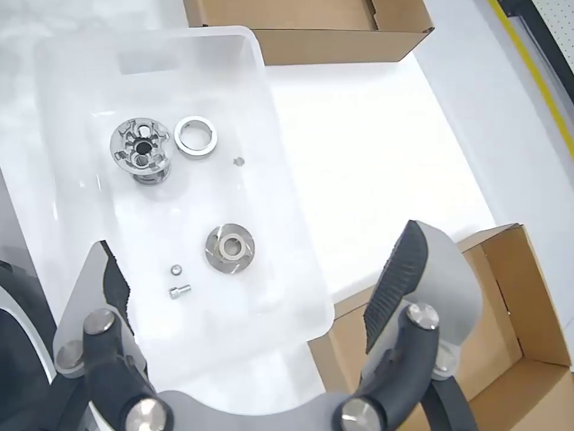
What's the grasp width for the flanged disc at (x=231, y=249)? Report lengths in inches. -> 2.1 inches.
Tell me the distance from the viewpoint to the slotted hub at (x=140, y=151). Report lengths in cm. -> 27.7 centimetres.
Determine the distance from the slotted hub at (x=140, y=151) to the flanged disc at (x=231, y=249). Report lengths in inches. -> 5.4 inches.
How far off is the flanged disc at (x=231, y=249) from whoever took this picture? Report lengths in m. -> 0.321 metres.
